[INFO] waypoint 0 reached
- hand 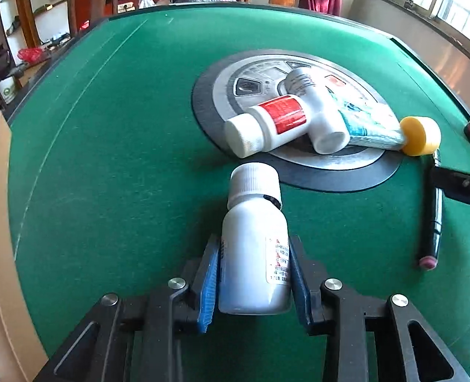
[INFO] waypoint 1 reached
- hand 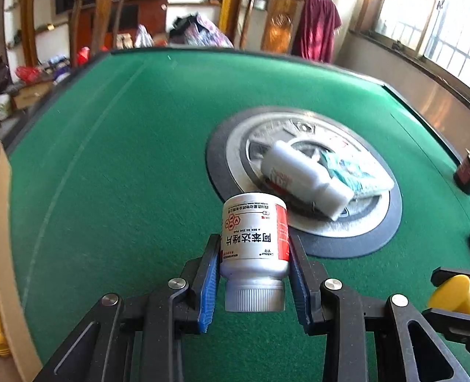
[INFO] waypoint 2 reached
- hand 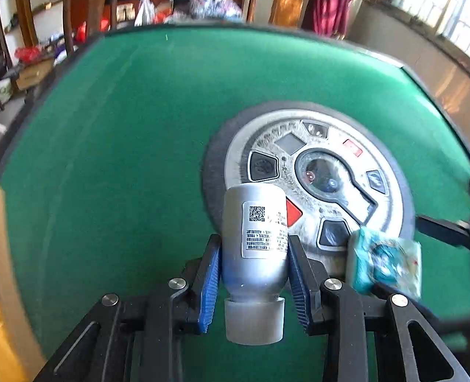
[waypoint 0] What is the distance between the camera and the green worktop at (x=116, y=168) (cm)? 16.0 centimeters
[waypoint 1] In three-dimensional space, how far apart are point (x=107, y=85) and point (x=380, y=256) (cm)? 45.8 centimeters
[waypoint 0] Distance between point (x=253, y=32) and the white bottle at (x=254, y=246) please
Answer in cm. 36.6 centimeters
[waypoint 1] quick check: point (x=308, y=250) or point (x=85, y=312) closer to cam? Point (x=85, y=312)
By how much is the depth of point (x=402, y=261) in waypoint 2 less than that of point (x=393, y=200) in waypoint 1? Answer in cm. 6.3 centimeters
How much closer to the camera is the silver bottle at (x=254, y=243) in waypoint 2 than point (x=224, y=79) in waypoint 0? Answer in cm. 11.9 centimeters
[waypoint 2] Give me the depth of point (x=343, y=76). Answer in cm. 34.8 centimeters
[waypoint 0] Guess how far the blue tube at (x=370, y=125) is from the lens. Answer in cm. 17.0 centimeters
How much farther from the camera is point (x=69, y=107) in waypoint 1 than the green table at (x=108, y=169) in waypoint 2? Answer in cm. 7.0 centimeters
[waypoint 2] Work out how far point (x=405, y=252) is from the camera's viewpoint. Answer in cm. 15.4 centimeters
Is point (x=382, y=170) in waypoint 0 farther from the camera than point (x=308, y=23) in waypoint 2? Nope
